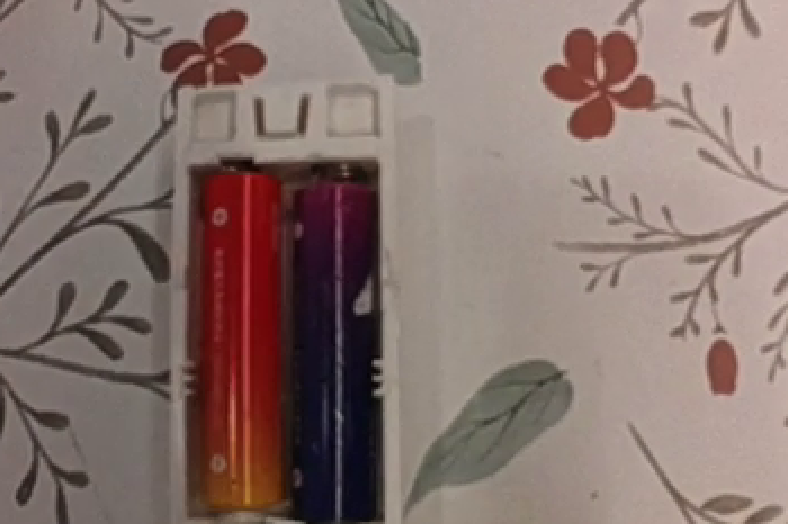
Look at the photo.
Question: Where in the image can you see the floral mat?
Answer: 701,262

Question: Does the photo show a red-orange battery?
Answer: yes

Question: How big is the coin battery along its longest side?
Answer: I can't spot any coin battery.

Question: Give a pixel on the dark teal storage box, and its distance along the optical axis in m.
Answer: I can't see the dark teal storage box here.

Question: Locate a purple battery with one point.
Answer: 336,347

